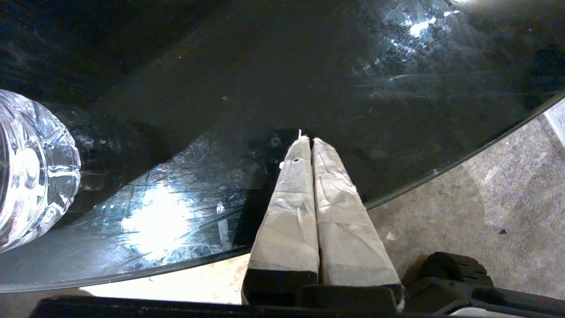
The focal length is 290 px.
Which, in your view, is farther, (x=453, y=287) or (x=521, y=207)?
(x=521, y=207)

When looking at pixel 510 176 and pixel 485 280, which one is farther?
pixel 510 176

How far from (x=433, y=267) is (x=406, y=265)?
56mm

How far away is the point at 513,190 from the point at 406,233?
0.749ft

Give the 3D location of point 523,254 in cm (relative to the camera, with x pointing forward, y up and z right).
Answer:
(56.7, -18.3, 48.4)

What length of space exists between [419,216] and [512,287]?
9.58 inches

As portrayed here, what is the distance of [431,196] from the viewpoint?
1.830ft

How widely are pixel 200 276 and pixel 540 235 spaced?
2.237ft

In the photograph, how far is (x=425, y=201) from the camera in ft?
1.830

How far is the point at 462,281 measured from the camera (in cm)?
44.4

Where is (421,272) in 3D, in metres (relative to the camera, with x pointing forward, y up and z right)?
(0.552, -0.212, 0.271)

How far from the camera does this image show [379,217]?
558mm

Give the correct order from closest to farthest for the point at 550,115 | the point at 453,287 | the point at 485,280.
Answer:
the point at 453,287 < the point at 485,280 < the point at 550,115

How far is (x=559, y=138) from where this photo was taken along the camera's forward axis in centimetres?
55.4

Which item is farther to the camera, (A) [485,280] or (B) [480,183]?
(B) [480,183]

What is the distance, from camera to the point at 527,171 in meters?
0.558

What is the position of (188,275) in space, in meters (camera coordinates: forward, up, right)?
(0.557, -0.220, -0.185)

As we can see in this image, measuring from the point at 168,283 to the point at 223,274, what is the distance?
0.361 ft

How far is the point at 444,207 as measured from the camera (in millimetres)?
559

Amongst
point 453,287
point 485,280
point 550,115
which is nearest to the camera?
point 453,287

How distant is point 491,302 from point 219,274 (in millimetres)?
439

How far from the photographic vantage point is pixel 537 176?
0.559 metres

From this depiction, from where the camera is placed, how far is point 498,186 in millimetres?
559
